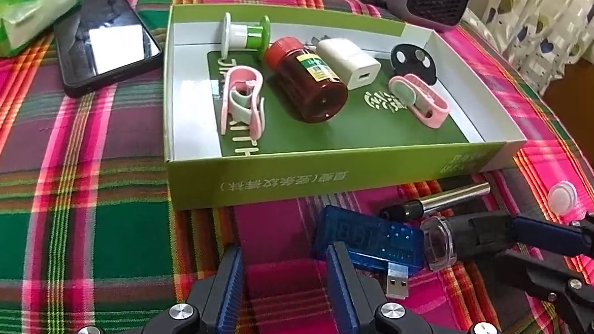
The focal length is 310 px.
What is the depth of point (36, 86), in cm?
16.8
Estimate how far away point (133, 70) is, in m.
0.19
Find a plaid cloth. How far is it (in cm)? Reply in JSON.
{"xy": [28, 223], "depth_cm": 11.5}
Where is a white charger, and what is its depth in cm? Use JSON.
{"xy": [355, 67], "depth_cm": 20.4}
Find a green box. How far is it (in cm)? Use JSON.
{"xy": [228, 163], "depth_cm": 11.7}
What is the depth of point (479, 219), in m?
0.14
